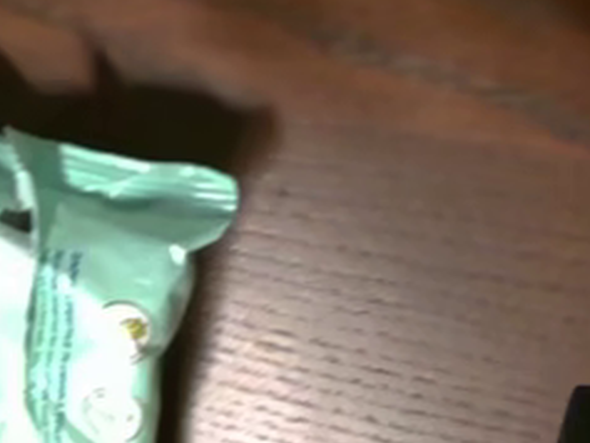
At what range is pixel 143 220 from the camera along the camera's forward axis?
15.3cm

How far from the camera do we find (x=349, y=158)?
0.565ft

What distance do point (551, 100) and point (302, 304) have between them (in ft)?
0.211

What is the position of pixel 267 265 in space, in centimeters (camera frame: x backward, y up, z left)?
(-18.0, -0.9, 0.7)

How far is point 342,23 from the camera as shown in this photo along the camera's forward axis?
0.546 ft

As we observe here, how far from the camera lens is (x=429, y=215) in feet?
0.566

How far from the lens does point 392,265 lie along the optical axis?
176mm

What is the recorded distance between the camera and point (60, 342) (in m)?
0.155

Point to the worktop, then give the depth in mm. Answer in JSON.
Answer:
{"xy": [541, 23], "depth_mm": 161}

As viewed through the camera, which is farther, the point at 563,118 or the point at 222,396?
the point at 222,396

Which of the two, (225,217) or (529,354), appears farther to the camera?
(529,354)

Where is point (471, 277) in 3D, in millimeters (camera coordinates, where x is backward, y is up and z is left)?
(-174, -11, -34)

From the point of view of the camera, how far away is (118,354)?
0.505 feet

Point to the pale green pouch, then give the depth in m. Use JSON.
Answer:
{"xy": [31, 377], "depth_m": 0.159}

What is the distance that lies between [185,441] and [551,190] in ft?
0.323

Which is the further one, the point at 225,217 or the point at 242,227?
the point at 242,227

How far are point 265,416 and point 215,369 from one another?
1.5cm

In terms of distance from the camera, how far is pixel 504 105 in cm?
16.5
